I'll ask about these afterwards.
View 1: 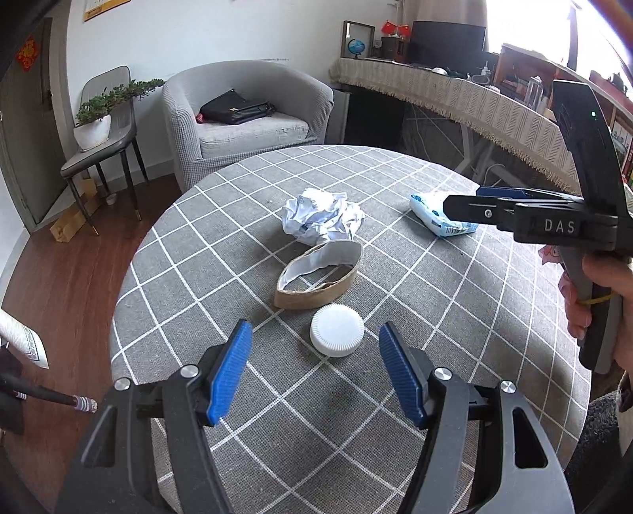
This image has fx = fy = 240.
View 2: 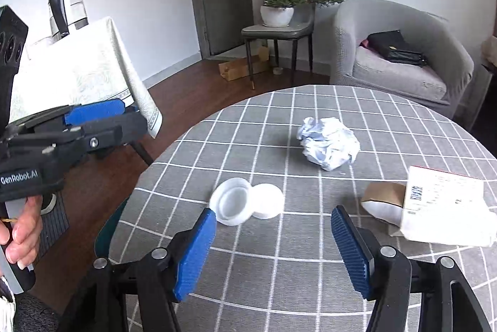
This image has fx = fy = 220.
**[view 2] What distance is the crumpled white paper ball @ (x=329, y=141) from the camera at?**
about 192 millimeters

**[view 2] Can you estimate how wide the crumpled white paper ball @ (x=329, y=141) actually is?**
about 62 millimeters

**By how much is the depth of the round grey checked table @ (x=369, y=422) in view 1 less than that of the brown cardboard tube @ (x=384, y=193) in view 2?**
46 millimeters

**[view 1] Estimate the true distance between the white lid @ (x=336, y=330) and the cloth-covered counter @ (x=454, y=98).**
about 1003 millimeters

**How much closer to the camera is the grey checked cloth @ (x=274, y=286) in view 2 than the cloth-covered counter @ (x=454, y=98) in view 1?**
533 millimeters

